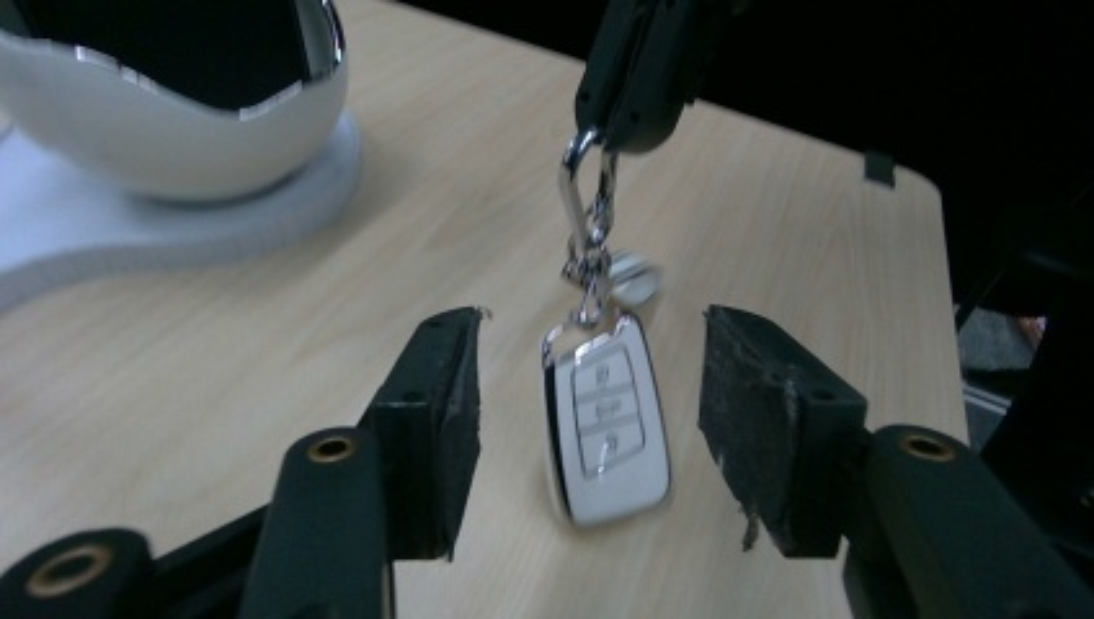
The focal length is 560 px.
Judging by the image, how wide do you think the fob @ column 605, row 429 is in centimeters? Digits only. 3.8
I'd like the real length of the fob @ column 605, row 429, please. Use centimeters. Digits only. 5.9
